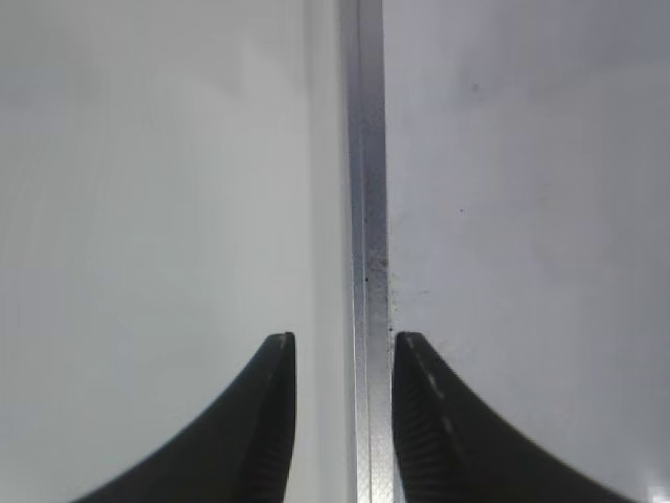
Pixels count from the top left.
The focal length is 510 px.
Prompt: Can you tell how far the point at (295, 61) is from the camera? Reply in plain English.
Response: Its depth is about 0.213 m.

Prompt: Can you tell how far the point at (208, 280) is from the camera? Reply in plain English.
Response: Its depth is about 0.215 m.

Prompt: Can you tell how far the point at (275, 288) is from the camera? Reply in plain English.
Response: Its depth is about 0.218 m.

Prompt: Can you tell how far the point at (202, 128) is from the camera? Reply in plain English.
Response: Its depth is about 0.212 m.

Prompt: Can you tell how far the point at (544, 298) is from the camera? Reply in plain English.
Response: Its depth is about 0.223 m.

